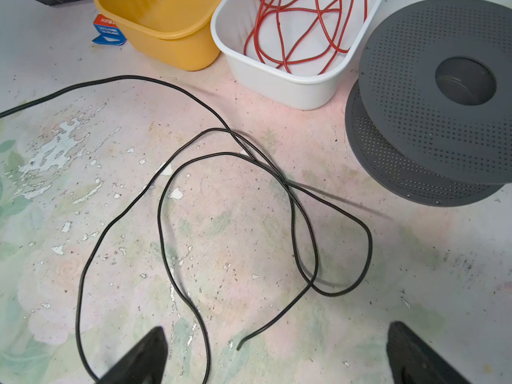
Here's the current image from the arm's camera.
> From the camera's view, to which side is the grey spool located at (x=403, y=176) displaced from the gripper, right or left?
right
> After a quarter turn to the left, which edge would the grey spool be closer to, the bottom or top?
top
